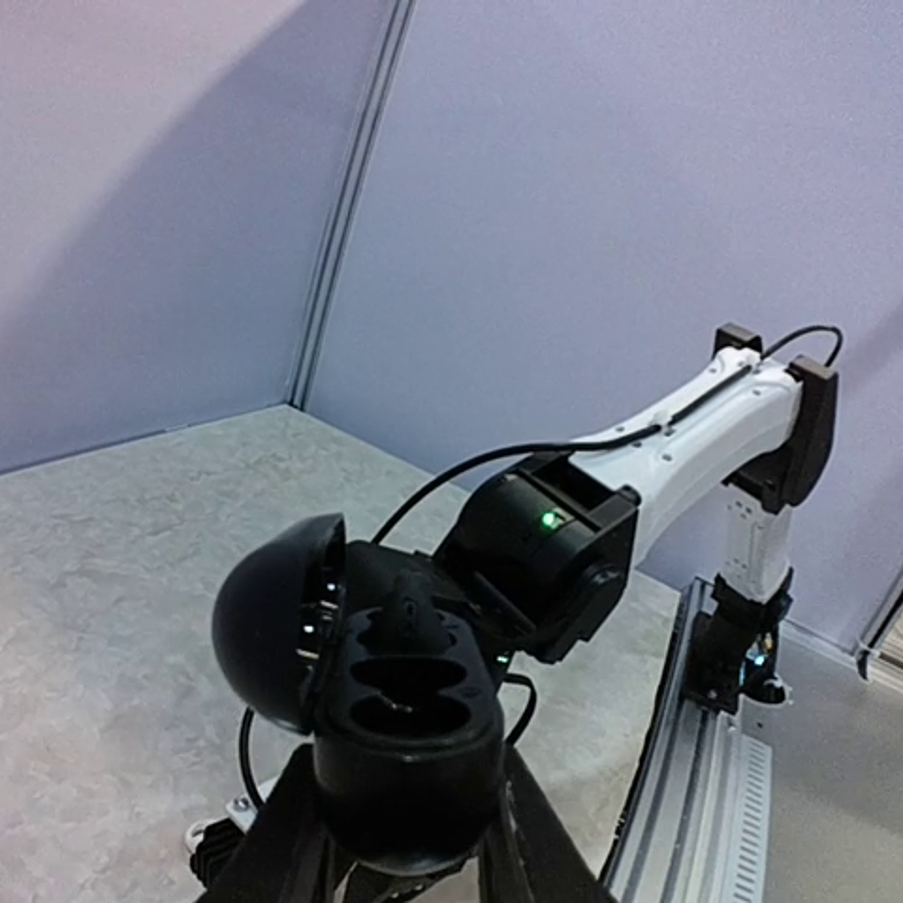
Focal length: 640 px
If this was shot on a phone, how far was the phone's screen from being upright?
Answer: 20°.
